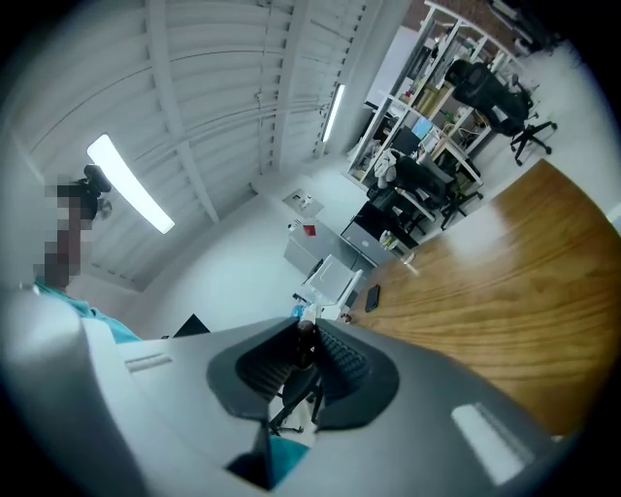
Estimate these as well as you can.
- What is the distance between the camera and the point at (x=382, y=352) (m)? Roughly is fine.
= 0.06
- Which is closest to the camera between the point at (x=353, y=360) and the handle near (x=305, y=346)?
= point at (x=353, y=360)
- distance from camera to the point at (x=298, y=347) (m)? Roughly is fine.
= 0.09
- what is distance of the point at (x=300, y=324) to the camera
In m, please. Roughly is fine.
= 0.10
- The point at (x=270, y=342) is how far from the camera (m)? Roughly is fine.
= 0.07
